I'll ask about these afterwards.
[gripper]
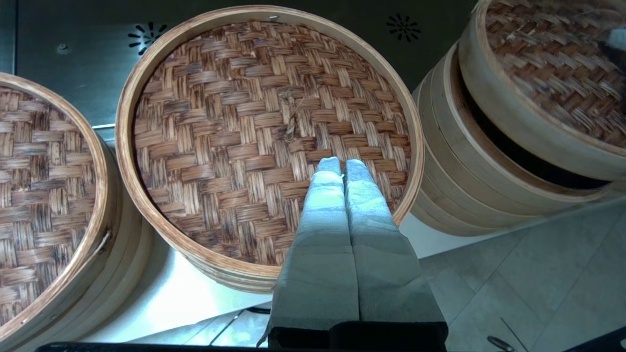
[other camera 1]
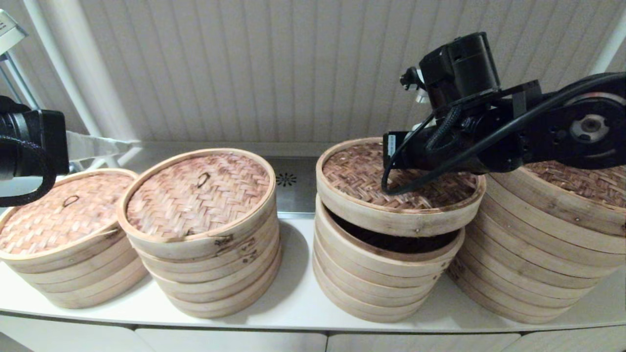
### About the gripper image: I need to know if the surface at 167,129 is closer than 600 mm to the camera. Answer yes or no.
yes

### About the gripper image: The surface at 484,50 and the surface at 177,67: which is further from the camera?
the surface at 484,50

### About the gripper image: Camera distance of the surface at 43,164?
283 mm

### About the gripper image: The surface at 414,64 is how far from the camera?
621 mm

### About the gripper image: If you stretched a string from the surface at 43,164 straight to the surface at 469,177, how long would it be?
449 mm

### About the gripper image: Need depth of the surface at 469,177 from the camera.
393 mm

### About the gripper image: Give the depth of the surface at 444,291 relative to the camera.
1409 mm

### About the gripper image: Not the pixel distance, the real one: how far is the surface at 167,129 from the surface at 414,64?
514 mm

